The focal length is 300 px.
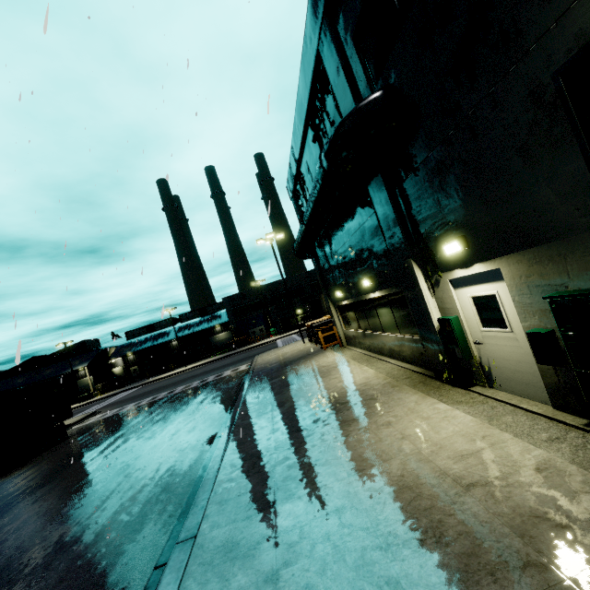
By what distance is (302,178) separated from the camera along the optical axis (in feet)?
51.1

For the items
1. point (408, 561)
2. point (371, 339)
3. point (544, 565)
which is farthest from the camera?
point (371, 339)

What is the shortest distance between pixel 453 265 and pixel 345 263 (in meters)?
7.22

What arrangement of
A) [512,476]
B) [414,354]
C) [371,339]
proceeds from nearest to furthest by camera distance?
[512,476] < [414,354] < [371,339]

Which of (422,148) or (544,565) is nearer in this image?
(544,565)

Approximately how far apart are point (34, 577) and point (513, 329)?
31.9 feet

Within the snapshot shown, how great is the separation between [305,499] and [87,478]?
929cm

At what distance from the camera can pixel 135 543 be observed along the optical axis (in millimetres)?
5359

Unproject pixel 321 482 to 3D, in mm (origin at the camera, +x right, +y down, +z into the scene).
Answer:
(433, 3093, 4863)

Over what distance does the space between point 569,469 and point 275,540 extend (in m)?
3.74

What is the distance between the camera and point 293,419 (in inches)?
321

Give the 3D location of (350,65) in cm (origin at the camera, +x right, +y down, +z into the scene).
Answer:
(144, -592, 763)

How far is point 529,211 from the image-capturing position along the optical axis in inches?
166

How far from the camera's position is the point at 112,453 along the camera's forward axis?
39.3ft

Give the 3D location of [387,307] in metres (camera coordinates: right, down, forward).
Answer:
(3.32, 0.45, 10.56)

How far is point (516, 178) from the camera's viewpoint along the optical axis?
14.0 feet

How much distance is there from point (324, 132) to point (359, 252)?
4454mm

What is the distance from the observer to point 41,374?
168 feet

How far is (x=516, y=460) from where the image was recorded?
392 centimetres

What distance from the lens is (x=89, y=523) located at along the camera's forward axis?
6.69 m

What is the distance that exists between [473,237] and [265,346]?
123 ft

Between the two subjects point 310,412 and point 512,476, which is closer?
point 512,476
